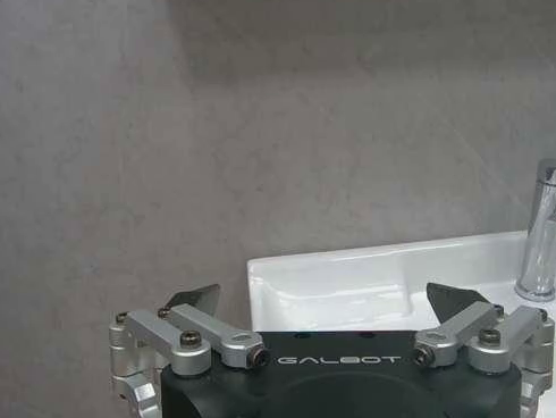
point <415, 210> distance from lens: 62.7 cm.
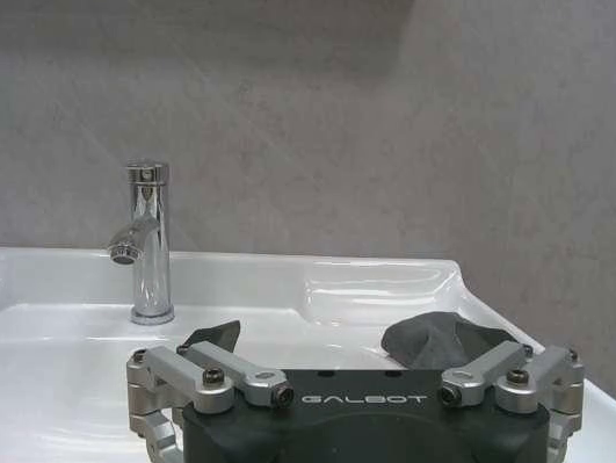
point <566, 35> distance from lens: 61.3 cm.
